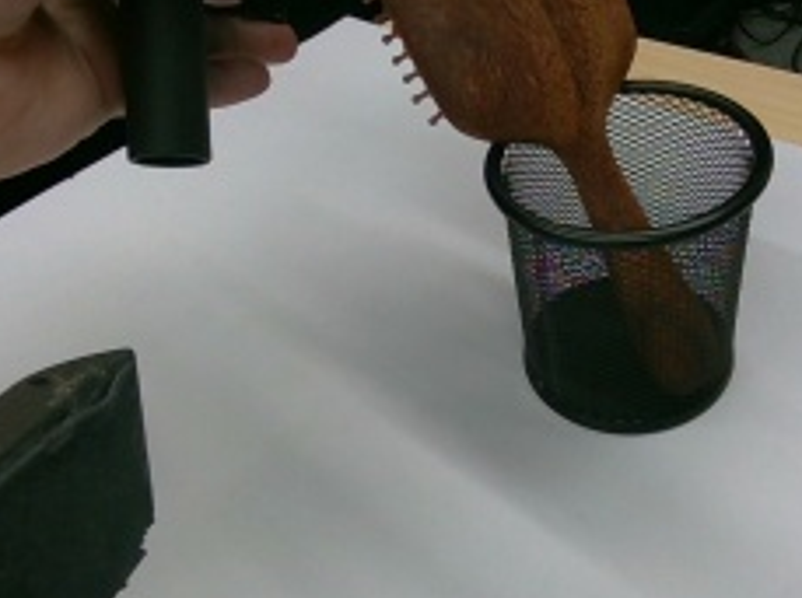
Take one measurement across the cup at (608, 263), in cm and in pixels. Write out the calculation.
Actual size ≈ 7.4 cm
Edge pixels: (517, 284), (746, 234)
Size in pixels = √((746 − 517)² + (284 − 234)²) = 234 px
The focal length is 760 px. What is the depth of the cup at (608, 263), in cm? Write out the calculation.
Distance from the camera = focal length × actual size ÷ size in pixels = 760 × 7.4 ÷ 234 = 24.0 cm
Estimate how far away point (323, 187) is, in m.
0.434
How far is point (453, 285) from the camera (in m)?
0.359
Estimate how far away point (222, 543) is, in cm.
28.4
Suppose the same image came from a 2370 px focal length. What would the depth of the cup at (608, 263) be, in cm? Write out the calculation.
Distance from the camera = focal length × actual size ÷ size in pixels = 2370 × 7.4 ÷ 234 = 74.9 cm
